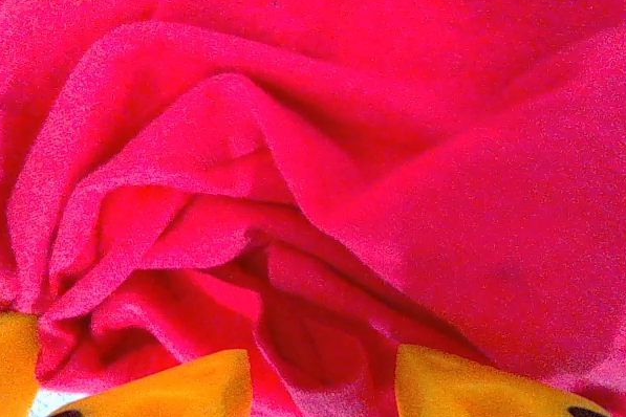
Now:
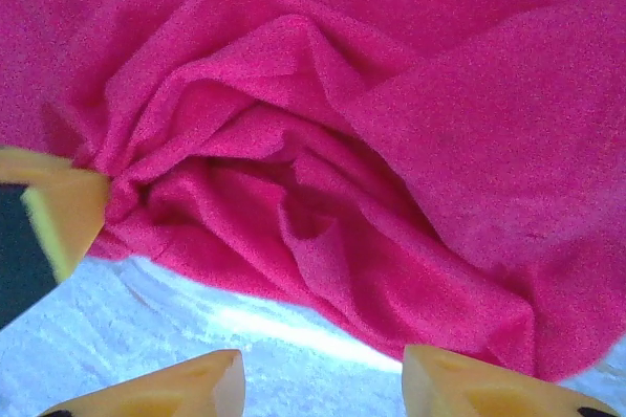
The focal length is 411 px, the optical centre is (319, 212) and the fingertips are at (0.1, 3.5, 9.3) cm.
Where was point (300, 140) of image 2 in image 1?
[270, 235]
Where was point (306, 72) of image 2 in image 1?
[259, 151]
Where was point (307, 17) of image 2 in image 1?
[246, 74]
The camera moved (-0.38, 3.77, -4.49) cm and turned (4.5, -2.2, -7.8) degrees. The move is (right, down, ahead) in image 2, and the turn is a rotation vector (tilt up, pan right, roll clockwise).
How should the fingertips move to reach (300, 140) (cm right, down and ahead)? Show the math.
In image 1: (270, 235)
Lens distortion: small
With the camera's turn undone = (270, 235) rotated by (-4.5, 2.2, 7.8) degrees = (281, 262)
Disparity in y = 262 - 140 = 122 px
Pixels from centre = 262 - 212 = 50 px
Depth = (focal length * move down - pixels from centre * move ahead) / disparity = (411 * 3.77 - 50 * (-4.49)) / 122 = (1549.47 - (-224.5)) / 122 = 1773.97 / 122 = 14.5 cm
Right of the camera = (x - centre x) * depth / focal length = (300 - 319) * 14.5 / 411 = -0.7 cm
Down from the camera = (y - centre y) * depth / focal length = (140 - 212) * 14.5 / 411 = -2.5 cm
Offset = (right, down, depth) - fingertips = (-0.7, -2.5, 14.5) - (0.1, 3.5, 9.3) = (-0.8, -6.0, 5.2) cm
Between the fingers? no
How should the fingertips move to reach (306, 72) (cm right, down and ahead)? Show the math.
In image 1: (259, 151)
Lens distortion: small
With the camera's turn undone = (259, 151) rotated by (-4.5, 2.2, 7.8) degrees = (282, 177)
Disparity in y = 177 - 72 = 105 px
Pixels from centre = 177 - 212 = -35 px
Depth = (focal length * move down - pixels from centre * move ahead) / disparity = (411 * 3.77 - (-35) * (-4.49)) / 105 = (1549.47 - 157.15) / 105 = 1392.32 / 105 = 13.3 cm
Right of the camera = (x - centre x) * depth / focal length = (306 - 319) * 13.3 / 411 = -0.4 cm
Down from the camera = (y - centre y) * depth / focal length = (72 - 212) * 13.3 / 411 = -4.5 cm
Offset = (right, down, depth) - fingertips = (-0.4, -4.5, 13.3) - (0.1, 3.5, 9.3) = (-0.5, -8.0, 4.0) cm
Between the fingers? no
